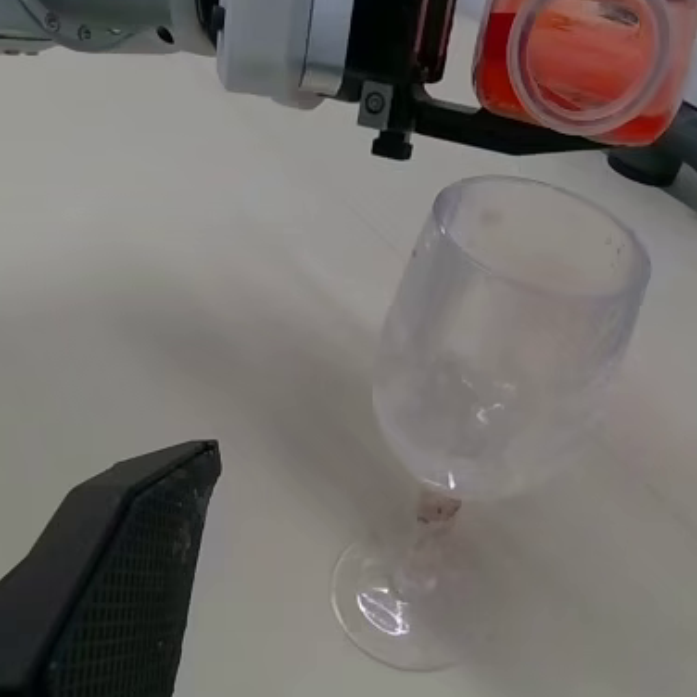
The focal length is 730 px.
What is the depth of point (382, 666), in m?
0.277
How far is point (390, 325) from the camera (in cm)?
22.2
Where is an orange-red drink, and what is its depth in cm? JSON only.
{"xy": [558, 52], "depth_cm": 20.0}
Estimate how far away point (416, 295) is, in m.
0.207
